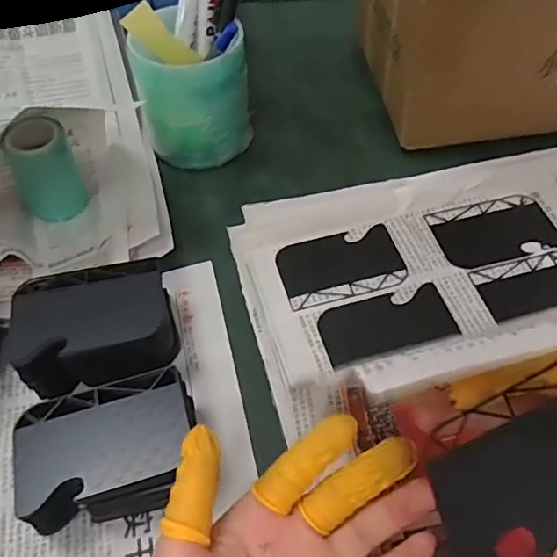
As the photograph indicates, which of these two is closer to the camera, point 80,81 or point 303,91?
point 80,81

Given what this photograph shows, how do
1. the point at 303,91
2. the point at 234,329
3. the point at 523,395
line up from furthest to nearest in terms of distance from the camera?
1. the point at 303,91
2. the point at 234,329
3. the point at 523,395

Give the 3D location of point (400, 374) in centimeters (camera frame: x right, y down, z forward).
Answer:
(4.0, 3.1, 17.8)

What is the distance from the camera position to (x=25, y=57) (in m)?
0.433

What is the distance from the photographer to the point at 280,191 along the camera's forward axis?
41.1cm

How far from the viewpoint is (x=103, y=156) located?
442mm

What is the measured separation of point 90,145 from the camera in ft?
1.429

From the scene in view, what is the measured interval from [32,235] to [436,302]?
0.286 meters

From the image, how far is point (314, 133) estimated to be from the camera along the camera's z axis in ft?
1.488

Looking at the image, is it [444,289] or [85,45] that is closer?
[444,289]

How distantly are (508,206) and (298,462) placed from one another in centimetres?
26.3

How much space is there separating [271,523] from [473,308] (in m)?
0.192

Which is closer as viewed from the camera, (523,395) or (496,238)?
(523,395)

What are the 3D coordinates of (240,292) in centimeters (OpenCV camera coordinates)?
(-2.6, 1.0, 36.7)

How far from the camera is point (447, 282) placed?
363mm

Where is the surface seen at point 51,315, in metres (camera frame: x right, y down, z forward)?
(-0.127, 0.021, 0.305)

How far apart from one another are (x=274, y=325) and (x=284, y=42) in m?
0.325

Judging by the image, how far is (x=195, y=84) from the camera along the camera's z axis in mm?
378

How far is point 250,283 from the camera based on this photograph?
370 mm

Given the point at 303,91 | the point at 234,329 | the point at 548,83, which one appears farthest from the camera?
the point at 303,91

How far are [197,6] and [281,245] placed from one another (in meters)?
0.185

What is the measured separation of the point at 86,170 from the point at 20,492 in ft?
0.846

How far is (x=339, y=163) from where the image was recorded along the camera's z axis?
0.429m
